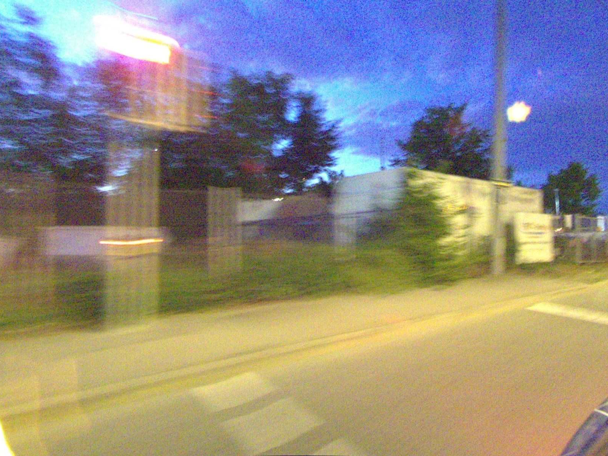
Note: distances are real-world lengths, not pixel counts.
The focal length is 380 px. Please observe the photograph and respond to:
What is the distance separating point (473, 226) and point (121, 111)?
9.25 metres

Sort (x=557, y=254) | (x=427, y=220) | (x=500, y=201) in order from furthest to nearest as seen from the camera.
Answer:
(x=557, y=254), (x=500, y=201), (x=427, y=220)

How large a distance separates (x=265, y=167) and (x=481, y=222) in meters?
9.57

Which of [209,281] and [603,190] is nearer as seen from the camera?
[209,281]

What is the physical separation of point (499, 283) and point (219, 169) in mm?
10140

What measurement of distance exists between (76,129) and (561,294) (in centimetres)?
1666

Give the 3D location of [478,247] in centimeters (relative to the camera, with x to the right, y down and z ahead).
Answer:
(480, 51, 1043)

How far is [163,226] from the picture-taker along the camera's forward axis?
17325mm

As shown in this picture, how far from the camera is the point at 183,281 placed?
18.5ft

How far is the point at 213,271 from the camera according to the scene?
20.2 ft

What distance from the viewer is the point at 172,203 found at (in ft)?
50.1

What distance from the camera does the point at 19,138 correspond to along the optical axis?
1225 centimetres

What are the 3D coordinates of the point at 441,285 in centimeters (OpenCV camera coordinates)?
(293, 117, 805)

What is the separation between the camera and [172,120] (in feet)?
13.4

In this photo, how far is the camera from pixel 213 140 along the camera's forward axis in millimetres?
14958

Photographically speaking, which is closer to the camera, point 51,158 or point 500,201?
point 500,201

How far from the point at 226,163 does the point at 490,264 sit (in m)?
10.5

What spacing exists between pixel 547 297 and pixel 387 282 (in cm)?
327

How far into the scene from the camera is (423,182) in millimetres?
8847

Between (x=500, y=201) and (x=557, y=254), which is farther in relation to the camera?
(x=557, y=254)

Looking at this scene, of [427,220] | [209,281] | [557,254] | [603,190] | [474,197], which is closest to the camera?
[209,281]

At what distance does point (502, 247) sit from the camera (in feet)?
36.9

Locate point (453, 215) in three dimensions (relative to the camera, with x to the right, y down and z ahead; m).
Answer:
(3.83, -0.31, 9.68)
